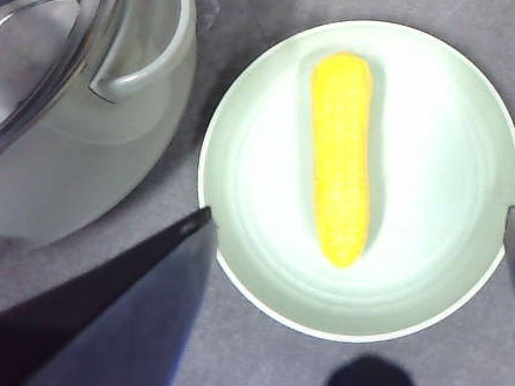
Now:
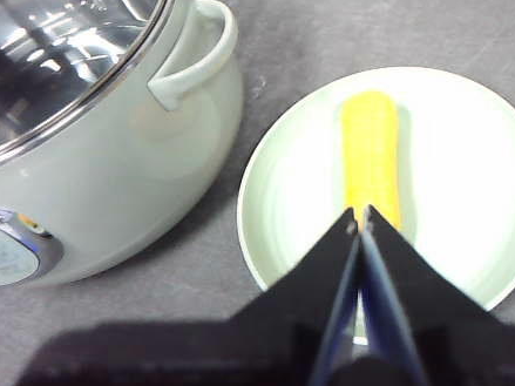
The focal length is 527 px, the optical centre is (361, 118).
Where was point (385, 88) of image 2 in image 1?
[359, 42]
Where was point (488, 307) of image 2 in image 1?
[449, 309]
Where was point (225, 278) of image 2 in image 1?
hidden
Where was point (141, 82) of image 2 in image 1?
[84, 84]
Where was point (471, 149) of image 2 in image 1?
[445, 124]
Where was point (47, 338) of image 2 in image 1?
[4, 297]
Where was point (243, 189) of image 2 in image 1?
[203, 161]
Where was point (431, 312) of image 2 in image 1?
on the gripper
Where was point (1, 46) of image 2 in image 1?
out of view
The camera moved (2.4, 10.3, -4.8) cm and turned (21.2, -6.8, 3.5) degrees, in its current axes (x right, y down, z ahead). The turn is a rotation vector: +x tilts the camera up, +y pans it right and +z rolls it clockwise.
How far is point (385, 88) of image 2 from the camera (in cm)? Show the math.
Same point in image 1: (359, 42)
Lens distortion: small
Without the rotation = (359, 42) rotated by (-21.2, 6.8, -3.5) degrees = (424, 238)
Disparity in y = 238 − 88 = 150 px
Pixels from centre = 238 − 118 = 120 px
Depth = (focal length × move down − pixels from centre × move ahead) / disparity = (527 × 10.3 − 120 × (-4.8)) / 150 = (5428.1 − (-576)) / 150 = 6004.1 / 150 = 40.0 cm
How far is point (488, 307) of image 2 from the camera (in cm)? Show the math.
Same point in image 1: (449, 309)
Lens distortion: small
Without the rotation = (449, 309) rotated by (-21.2, 6.8, -3.5) degrees = (569, 580)
Disparity in y = 580 − 307 = 273 px
Pixels from centre = 580 − 118 = 462 px
Depth = (focal length × move down − pixels from centre × move ahead) / disparity = (527 × 10.3 − 462 × (-4.8)) / 273 = (5428.1 − (-2217.6)) / 273 = 7645.7 / 273 = 28.0 cm
